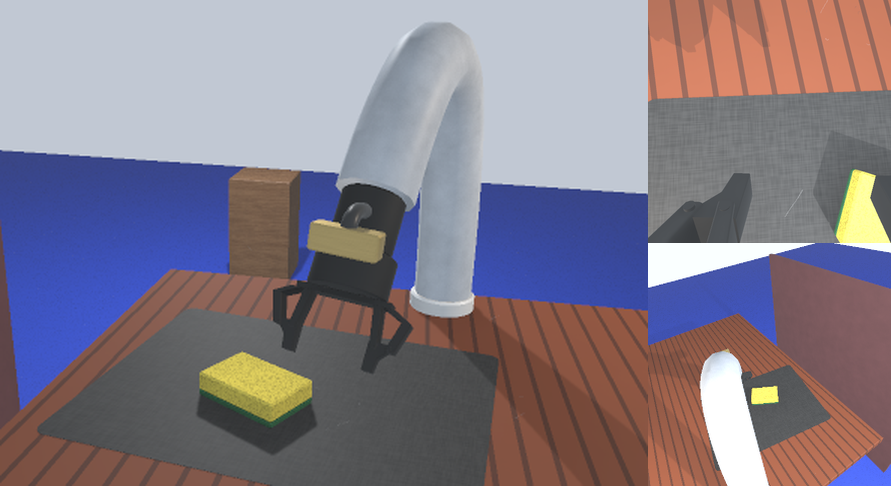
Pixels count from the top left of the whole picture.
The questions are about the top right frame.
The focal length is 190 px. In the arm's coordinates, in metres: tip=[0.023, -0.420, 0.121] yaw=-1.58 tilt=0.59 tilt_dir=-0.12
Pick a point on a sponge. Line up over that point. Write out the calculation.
Sponge: at (862, 212)
Going straight down, the gripper lands at: (797, 168)
Gap right in the picture ~ 0.054 m
Gap up in the picture ~ -0.034 m
Picture right, in the arm's axes = (cos(yaw), sin(yaw)) = (cos(-1.58), sin(-1.58)) = (-0.009, -1.000)
Picture up, in the arm's axes = (-sin(yaw), cos(yaw)) = (1.000, -0.009)
Move = gap right * picture right + gap up * picture up = 0.054 * (-0.009, -1.000) + (-0.034) * (1.000, -0.009) = (-0.034, -0.054) m
Goal = tip + move = (0.023, -0.420) + (-0.034, -0.054) = (-0.011, -0.474) m
Distance to move = sqrt((-0.034)**2 + (-0.054)**2) = 0.064 m
Lined up already (within 0.02 m)? 0.064 >= 0.02, so no
